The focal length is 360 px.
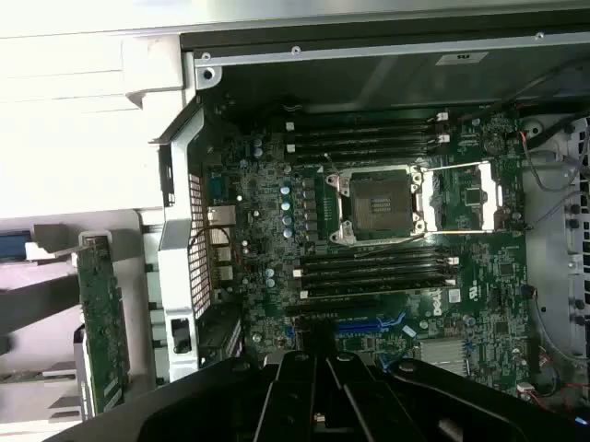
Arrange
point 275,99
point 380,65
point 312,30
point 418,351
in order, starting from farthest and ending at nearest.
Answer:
point 418,351, point 275,99, point 380,65, point 312,30

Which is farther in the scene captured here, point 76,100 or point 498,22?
point 76,100

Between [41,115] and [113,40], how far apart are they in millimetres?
106

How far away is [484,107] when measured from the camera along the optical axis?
0.351m

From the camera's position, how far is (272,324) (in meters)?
0.355

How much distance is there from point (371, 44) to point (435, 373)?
0.174 meters

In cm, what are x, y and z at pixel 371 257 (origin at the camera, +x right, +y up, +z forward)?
(7.6, -3.1, 35.2)

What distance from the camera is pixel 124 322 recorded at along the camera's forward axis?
13.87 inches

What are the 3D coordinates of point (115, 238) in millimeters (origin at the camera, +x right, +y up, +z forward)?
(-164, -12, 332)

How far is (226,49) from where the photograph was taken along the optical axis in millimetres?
199

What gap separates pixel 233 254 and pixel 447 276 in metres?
0.207

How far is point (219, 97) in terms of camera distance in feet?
0.848

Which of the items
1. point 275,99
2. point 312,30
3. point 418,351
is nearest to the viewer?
point 312,30

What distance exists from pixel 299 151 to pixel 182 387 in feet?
0.919

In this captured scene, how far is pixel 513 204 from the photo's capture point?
35.5cm

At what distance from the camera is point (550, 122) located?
0.370m

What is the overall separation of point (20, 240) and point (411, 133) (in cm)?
36.9

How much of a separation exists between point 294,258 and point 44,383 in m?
0.285

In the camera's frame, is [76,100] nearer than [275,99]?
No

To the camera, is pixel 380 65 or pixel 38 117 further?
pixel 38 117

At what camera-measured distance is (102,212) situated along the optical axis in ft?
1.192

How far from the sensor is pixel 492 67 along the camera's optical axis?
262 millimetres

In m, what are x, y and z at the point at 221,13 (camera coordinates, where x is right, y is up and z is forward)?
(-0.072, 0.212, 0.359)
